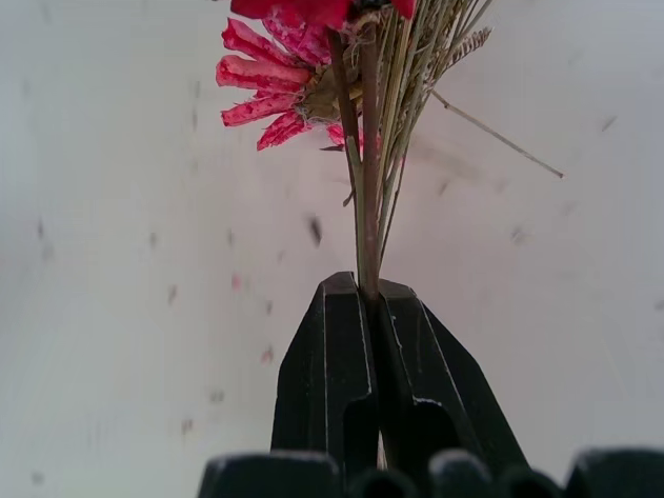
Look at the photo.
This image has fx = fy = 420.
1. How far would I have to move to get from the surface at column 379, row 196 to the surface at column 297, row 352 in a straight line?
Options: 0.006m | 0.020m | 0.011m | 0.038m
0.038m
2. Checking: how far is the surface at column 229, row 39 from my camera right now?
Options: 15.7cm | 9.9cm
9.9cm
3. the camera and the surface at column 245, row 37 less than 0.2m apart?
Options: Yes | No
Yes
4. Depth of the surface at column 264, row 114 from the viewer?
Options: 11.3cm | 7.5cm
11.3cm
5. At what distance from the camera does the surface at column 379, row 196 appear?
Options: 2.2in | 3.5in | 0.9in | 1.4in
3.5in
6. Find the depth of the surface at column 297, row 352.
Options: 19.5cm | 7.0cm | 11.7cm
7.0cm
